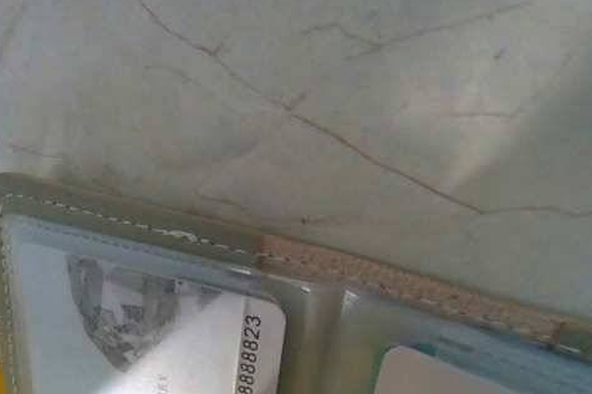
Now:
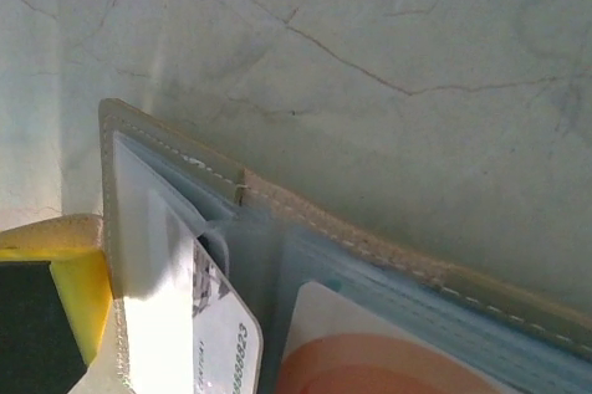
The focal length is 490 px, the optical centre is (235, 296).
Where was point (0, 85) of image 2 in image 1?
out of view
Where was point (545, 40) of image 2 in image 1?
out of view
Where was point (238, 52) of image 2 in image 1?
[211, 140]
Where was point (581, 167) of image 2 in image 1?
out of view
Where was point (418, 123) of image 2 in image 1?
[494, 247]
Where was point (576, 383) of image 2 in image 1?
out of view
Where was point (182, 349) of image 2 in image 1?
out of view
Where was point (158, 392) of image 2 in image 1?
out of view
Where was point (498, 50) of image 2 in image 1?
out of view
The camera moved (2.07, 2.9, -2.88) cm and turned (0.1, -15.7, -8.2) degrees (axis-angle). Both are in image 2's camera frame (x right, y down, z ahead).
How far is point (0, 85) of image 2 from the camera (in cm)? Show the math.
Same point in image 1: out of view, so can't triangulate
Estimated depth ≈ 19.9 cm
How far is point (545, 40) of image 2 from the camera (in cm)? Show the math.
Same point in image 1: out of view, so can't triangulate
Estimated depth ≈ 6.7 cm
